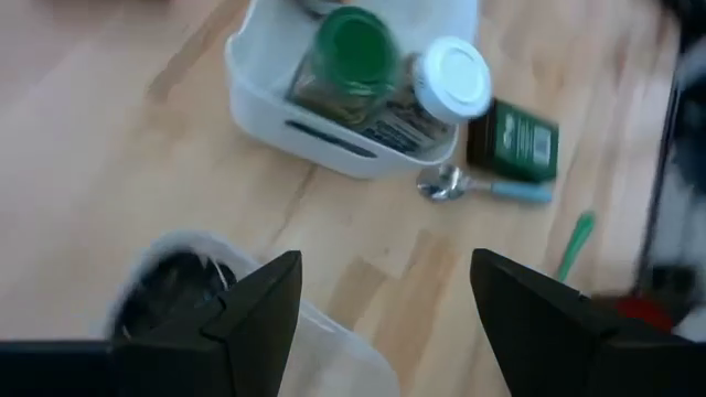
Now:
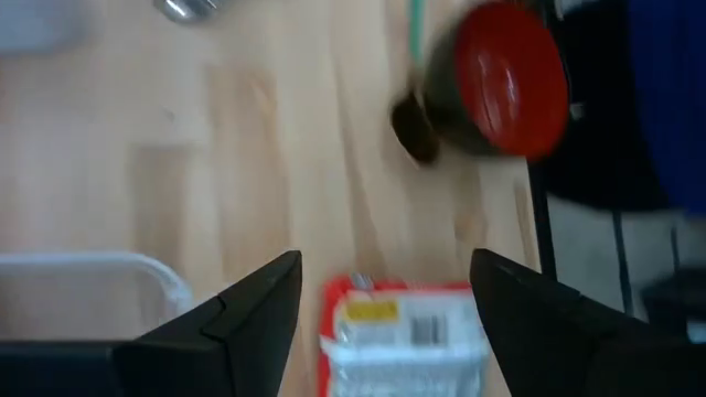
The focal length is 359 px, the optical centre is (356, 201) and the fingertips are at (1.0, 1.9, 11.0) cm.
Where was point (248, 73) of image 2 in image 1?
[445, 246]
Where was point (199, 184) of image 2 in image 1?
[376, 303]
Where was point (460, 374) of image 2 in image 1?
out of view
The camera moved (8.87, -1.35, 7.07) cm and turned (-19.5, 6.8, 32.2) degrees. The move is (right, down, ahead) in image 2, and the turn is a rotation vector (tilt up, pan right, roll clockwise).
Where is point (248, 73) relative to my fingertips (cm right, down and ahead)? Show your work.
In image 1: (445, 246)
Lens distortion: small
Corrected for the turn = (445, 246) rotated by (19.5, -6.8, -32.2) degrees = (381, 85)
Disparity in x = 381 - 248 = 133 px
Pixels from centre = 381 - 356 = 25 px
Depth = (focal length * move right - pixels from centre * move ahead) / disparity = (359 * 8.87 - 25 * 7.07) / 133 = (3184.33 - 176.75) / 133 = 3007.58 / 133 = 22.6 cm
Right of the camera = (x - centre x) * depth / focal length = (248 - 356) * 22.6 / 359 = -6.8 cm
Down from the camera = (y - centre y) * depth / focal length = (73 - 201) * 22.6 / 359 = -8.1 cm
From the fingertips = (right, down, depth) - fingertips = (-6.8, -8.1, 22.6) - (1.0, 1.9, 11.0) = (-7.8, -10.0, 11.6) cm
If I closed now, would that point be between the fingertips? no
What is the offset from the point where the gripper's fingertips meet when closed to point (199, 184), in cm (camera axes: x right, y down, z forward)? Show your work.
In image 1: (376, 303)
Lens distortion: small
Corrected for the turn = (376, 303) rotated by (19.5, -6.8, -32.2) degrees = (352, 170)
Disparity in x = 352 - 199 = 153 px
Pixels from centre = 352 - 356 = -4 px
Depth = (focal length * move right - pixels from centre * move ahead) / disparity = (359 * 8.87 - (-4) * 7.07) / 153 = (3184.33 - (-28.28)) / 153 = 3212.61 / 153 = 21.0 cm
Right of the camera = (x - centre x) * depth / focal length = (199 - 356) * 21.0 / 359 = -9.2 cm
Down from the camera = (y - centre y) * depth / focal length = (184 - 201) * 21.0 / 359 = -1.0 cm
From the fingertips = (right, down, depth) - fingertips = (-9.2, -1.0, 21.0) - (1.0, 1.9, 11.0) = (-10.2, -2.9, 10.0) cm
If I closed now, would that point be between the fingertips? no
